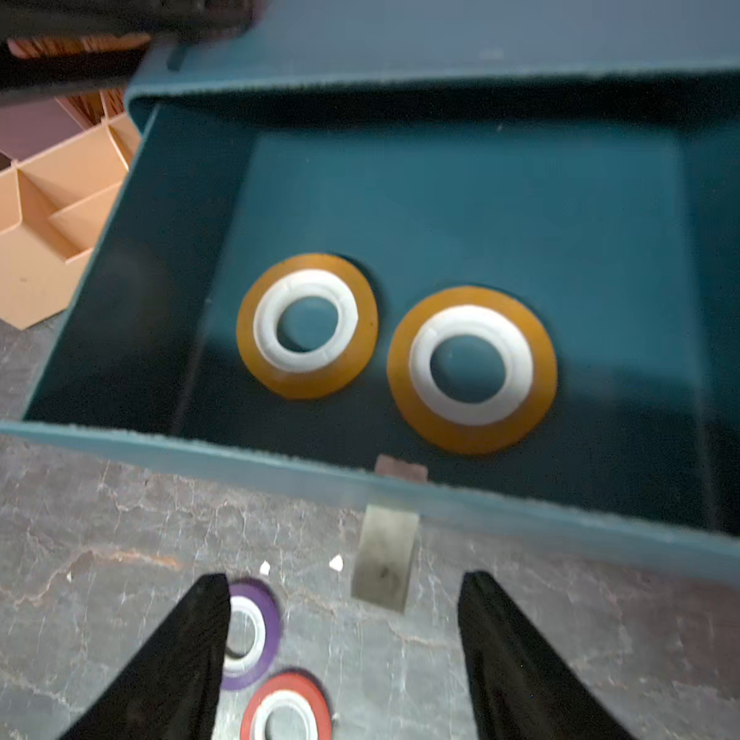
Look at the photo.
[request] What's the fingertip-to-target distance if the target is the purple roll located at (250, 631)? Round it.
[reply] 21 centimetres
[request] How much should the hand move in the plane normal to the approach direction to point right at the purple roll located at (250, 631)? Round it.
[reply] left by 6 centimetres, down by 17 centimetres
